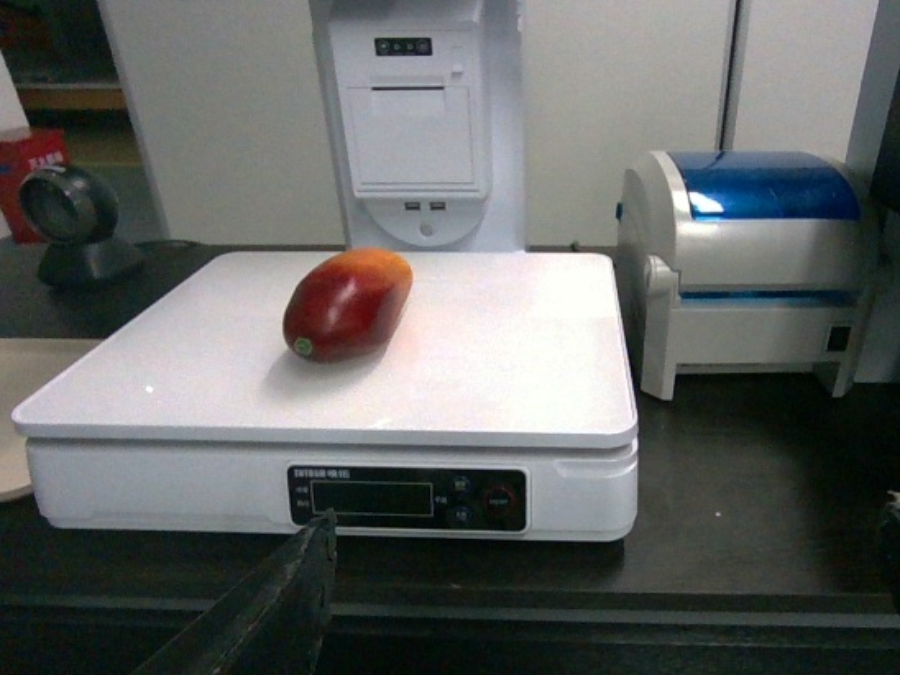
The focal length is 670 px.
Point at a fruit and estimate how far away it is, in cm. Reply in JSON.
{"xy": [348, 303], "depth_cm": 38.7}
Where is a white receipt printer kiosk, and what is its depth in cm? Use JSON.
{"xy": [411, 119], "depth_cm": 57.1}
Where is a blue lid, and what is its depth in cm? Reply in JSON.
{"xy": [764, 265], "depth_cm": 48.3}
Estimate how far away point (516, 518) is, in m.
0.363
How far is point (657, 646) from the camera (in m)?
0.389
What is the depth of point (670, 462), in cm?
47.2
